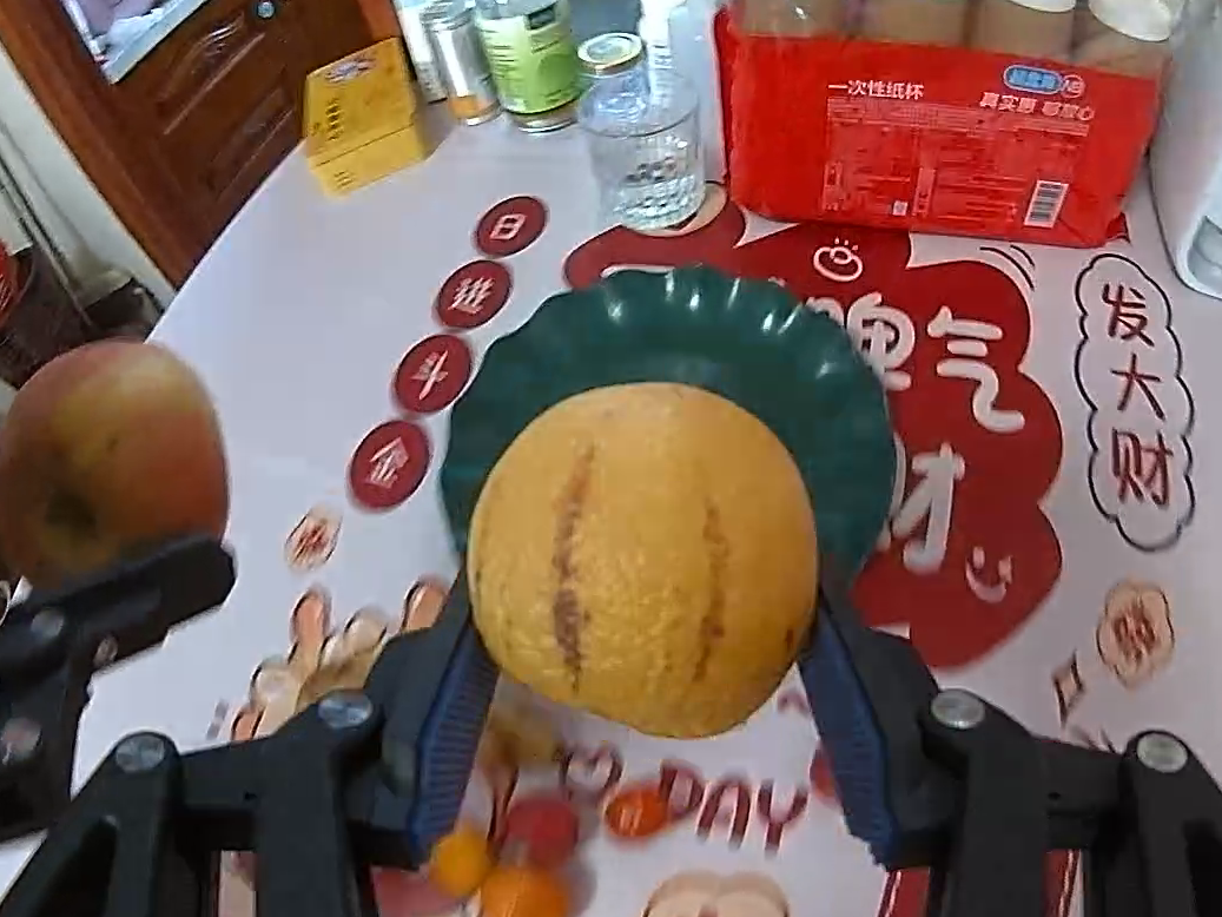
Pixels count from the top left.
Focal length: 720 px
Judging by the image, how wide do you think the round yellow fruit at pixel (642, 536) is? Round it. Answer in a sentence. The real-world width of the round yellow fruit at pixel (642, 536) is close to 0.05 metres.
What is the Euclidean distance between the dark green scalloped plate at pixel (740, 340) and the round yellow fruit at pixel (642, 536)? Round it. Answer in a sentence. The dark green scalloped plate at pixel (740, 340) and the round yellow fruit at pixel (642, 536) are 0.33 metres apart.
Which of these two is further from the camera: the yellow box at pixel (341, 175), the round yellow fruit at pixel (642, 536)? Answer in a sentence. In this photo, of the yellow box at pixel (341, 175) and the round yellow fruit at pixel (642, 536), the more distant one is the yellow box.
